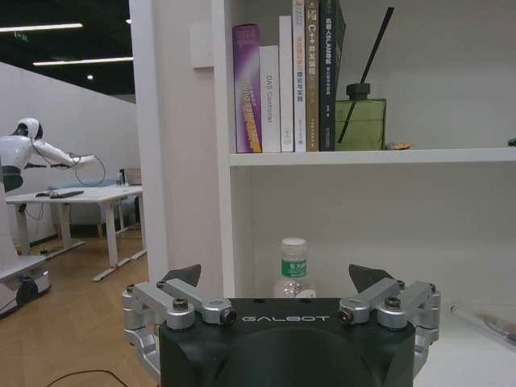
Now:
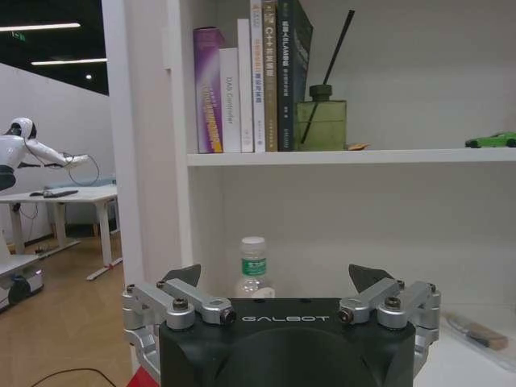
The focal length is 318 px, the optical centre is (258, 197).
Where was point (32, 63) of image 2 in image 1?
[34, 63]
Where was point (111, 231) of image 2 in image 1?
[116, 232]
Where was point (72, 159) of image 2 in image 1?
[79, 159]
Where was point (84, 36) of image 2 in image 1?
[86, 36]
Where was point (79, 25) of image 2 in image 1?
[81, 25]
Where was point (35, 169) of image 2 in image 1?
[41, 170]
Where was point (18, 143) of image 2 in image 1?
[25, 143]
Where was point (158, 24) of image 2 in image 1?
[186, 22]
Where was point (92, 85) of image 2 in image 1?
[93, 85]
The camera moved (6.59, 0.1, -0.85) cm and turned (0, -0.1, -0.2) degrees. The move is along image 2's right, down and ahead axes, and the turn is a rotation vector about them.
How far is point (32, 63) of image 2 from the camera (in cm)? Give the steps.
Same point in image 1: (34, 63)
Lens distortion: small
Corrected for the turn = (34, 63) rotated by (0, 0.1, 0.2) degrees = (35, 62)
Shift in x = 35 − 32 = 3 px, too small to triangulate
Estimated depth ≈ 501.5 cm
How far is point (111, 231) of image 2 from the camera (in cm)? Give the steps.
Same point in image 1: (116, 232)
Lens distortion: small
Corrected for the turn = (116, 232) rotated by (0, 0.1, 0.2) degrees = (117, 231)
Shift in x = 117 − 111 = 6 px, too small to triangulate
Estimated depth ≈ 429.1 cm
